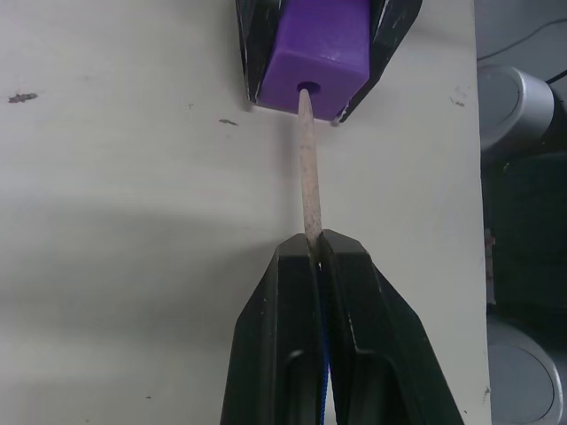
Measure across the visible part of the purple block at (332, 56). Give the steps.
Physical size ~ 2.7 cm
Opposite edges: (274, 43), (368, 65)
Size in pixels = sqrt((368 - 274)**2 + (65 - 43)**2) = 97 px
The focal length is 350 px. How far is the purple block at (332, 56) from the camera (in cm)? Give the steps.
Distance = focal length * physical size / size in pixels = 350 * 2.7 / 97 = 9.7 cm
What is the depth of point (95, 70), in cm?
11.1
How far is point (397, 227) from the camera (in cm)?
12.5
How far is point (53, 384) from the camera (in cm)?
9.0
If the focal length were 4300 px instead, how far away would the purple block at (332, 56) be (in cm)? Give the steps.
Distance = focal length * physical size / size in pixels = 4300 * 2.7 / 97 = 119.7 cm
